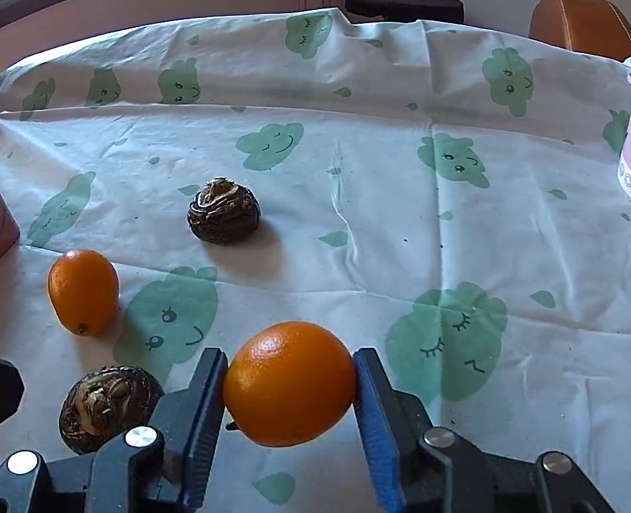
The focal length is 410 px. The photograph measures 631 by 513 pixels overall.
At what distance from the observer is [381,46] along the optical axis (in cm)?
29.9

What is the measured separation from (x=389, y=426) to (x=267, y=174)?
18.8cm

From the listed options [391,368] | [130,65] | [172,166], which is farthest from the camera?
[130,65]

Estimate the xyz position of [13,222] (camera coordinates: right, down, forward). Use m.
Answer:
(-0.192, -0.022, 0.207)

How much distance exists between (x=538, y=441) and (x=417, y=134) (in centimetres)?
21.9

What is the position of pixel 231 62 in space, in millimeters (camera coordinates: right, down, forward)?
(-71, -169, 320)

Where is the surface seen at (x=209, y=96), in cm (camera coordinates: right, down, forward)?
(-9.1, -14.0, 32.7)

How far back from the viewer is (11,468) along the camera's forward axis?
56 mm

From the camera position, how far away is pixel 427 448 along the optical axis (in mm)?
75

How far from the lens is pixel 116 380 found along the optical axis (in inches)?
4.78

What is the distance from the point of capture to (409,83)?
0.291m

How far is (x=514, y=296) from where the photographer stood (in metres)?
0.168

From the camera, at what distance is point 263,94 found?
1.031 feet

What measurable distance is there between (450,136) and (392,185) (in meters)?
0.083

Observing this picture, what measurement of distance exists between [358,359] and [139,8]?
1.592m

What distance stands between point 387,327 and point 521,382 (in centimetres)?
5.9

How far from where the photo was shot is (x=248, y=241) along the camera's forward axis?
0.201 meters

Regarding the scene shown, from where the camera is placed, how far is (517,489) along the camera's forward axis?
0.066 meters

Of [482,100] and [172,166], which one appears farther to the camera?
[482,100]

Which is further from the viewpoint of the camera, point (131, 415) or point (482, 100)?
point (482, 100)

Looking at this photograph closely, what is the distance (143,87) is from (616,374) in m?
0.412

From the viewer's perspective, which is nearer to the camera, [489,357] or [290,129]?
[489,357]

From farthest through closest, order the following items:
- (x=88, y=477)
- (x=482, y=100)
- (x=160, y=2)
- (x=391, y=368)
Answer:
(x=160, y=2)
(x=482, y=100)
(x=391, y=368)
(x=88, y=477)
